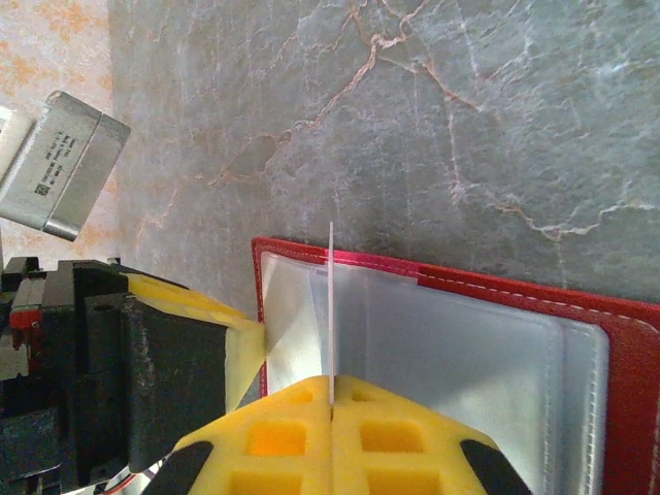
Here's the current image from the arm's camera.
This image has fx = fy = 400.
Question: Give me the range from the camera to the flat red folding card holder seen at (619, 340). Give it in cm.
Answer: 7.4 centimeters

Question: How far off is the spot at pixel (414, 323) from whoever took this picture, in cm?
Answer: 11.4 centimeters

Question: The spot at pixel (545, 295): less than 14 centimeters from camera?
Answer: yes

